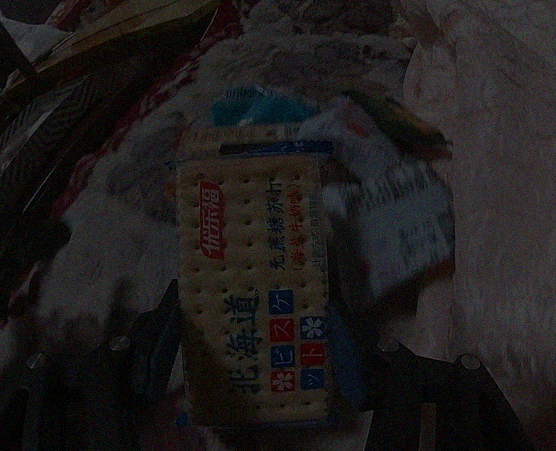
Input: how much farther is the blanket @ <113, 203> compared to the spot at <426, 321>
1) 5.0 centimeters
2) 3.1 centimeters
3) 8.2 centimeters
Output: 3)
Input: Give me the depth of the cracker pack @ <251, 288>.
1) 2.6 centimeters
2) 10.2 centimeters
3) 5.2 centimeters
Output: 2)
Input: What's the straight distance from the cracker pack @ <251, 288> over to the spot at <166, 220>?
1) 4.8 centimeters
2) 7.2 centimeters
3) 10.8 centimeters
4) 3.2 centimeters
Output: 3)
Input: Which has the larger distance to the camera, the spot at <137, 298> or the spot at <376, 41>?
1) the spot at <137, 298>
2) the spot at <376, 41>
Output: 2)
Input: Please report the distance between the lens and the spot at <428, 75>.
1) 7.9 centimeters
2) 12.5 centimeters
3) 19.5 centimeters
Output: 3)
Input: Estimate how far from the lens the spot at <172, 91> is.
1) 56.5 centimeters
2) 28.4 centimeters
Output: 2)
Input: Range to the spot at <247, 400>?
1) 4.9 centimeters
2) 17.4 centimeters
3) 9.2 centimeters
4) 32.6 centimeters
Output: 3)
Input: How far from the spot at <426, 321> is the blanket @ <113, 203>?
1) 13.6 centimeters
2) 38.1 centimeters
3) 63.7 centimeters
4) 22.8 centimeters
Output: 4)
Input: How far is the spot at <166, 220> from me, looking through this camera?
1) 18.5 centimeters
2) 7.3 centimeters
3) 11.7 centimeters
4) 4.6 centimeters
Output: 1)
